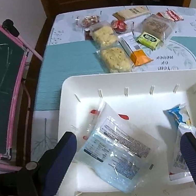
Q: Between the small blue snack @ (178, 114) and the orange packet @ (140, 55), how far is it, in cm?
A: 18.5cm.
Q: Between the green packet @ (147, 40) and pixel (27, 154), how far is it, in cm?
A: 104.9cm.
Q: Between the white packet @ (178, 162) and the white tray @ (132, 81), how far is it, in cm?
A: 19.1cm.
